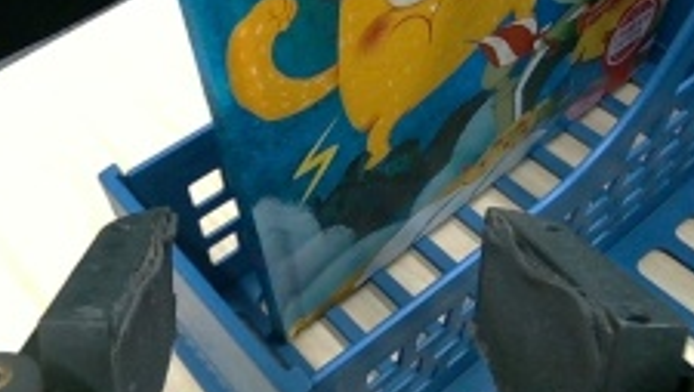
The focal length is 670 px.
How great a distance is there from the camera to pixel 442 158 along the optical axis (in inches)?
9.79

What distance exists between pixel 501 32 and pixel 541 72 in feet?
0.144

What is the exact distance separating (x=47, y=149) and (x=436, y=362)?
0.218 m

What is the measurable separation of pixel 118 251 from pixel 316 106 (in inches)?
4.33

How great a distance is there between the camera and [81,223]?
28.7 centimetres

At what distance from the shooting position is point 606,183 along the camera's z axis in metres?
0.211

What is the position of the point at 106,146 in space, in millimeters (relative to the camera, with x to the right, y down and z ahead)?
(-117, -24, 316)

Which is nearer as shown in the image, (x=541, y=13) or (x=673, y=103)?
(x=673, y=103)

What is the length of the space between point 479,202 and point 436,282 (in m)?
0.131

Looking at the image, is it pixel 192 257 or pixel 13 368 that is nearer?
pixel 13 368

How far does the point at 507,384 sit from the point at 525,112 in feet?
0.651

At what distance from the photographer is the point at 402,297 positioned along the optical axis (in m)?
0.260

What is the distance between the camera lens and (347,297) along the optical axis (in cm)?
26.1

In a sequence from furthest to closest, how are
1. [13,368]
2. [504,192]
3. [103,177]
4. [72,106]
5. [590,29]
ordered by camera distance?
[72,106], [504,192], [590,29], [103,177], [13,368]

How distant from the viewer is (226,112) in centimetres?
16.4

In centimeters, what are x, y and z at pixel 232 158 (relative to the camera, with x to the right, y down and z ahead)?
(-3.0, -1.0, 17.5)

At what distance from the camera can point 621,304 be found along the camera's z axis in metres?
0.074

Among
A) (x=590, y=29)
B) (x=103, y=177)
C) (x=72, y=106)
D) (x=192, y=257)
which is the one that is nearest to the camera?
(x=103, y=177)

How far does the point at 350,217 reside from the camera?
0.227 metres

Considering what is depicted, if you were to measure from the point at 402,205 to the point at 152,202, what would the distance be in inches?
3.64

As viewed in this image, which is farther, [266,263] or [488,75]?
[488,75]

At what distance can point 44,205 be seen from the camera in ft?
0.965

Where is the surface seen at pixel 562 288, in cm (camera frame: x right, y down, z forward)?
(2.4, 1.0, 7.8)
